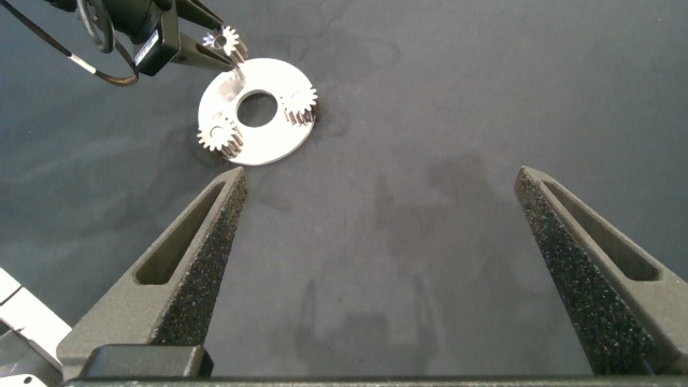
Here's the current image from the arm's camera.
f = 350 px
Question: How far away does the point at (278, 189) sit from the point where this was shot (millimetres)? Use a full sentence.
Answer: The depth at the point at (278, 189) is 379 millimetres.

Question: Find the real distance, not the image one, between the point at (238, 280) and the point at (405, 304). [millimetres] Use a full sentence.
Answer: The distance separating the point at (238, 280) and the point at (405, 304) is roughly 168 millimetres.

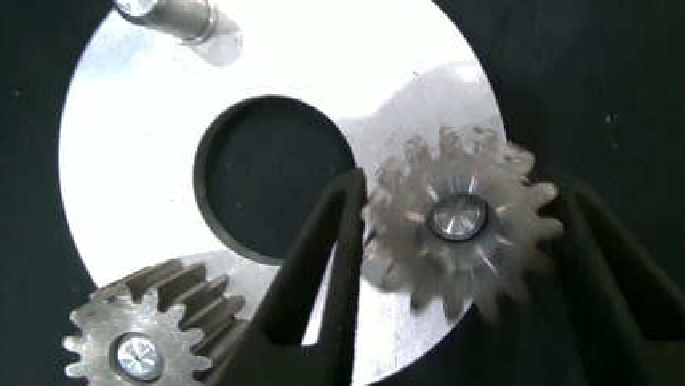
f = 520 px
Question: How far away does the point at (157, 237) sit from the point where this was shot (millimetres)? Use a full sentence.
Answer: The depth at the point at (157, 237) is 169 millimetres.

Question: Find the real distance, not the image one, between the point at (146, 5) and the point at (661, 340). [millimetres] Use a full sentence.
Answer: The distance separating the point at (146, 5) and the point at (661, 340) is roughly 130 millimetres.

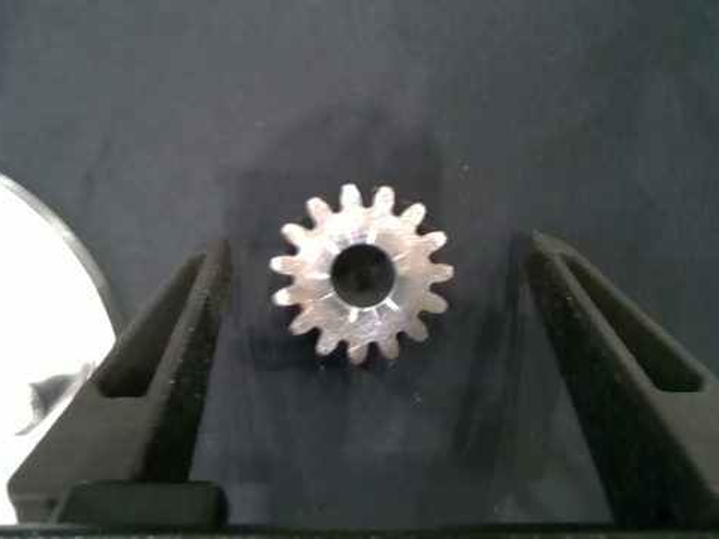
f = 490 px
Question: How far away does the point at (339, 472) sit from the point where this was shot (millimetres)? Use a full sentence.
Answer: The depth at the point at (339, 472) is 148 millimetres.

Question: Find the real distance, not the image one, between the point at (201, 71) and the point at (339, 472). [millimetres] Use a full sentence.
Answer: The distance separating the point at (201, 71) and the point at (339, 472) is roughly 123 millimetres.

